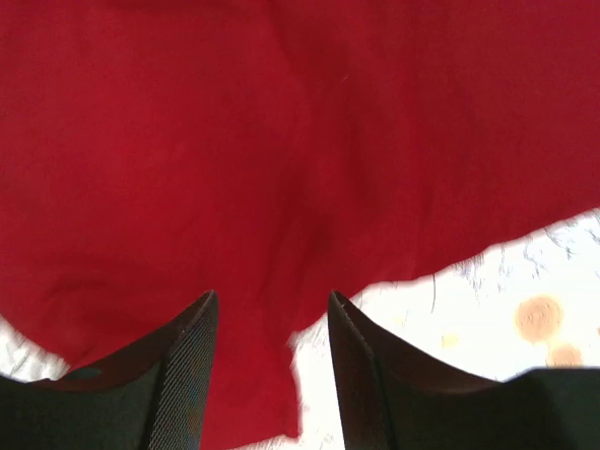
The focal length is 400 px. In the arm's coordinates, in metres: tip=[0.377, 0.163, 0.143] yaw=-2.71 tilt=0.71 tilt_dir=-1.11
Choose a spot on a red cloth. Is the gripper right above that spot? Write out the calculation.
Red cloth: pixel (276, 152)
Spot straight below the gripper: (279, 246)
Gap right in the image ≈ -0.002 m
Gap up in the image ≈ 0.063 m
Image right, in the arm's axes = (cos(yaw), sin(yaw)) = (cos(-2.71), sin(-2.71)) = (-0.908, -0.418)
Image up, in the arm's axes = (-sin(yaw), cos(yaw)) = (0.418, -0.908)
Move = gap right × image right + gap up × image up = -0.002 × (-0.908, -0.418) + 0.063 × (0.418, -0.908) = (0.028, -0.056) m
Target = tip + move = (0.377, 0.163) + (0.028, -0.056) = (0.405, 0.107) m
Distance to move = √(0.028² + (-0.056)²) = 0.063 m
Lined up (within 0.02 m)? 0.063 ≥ 0.02, so no
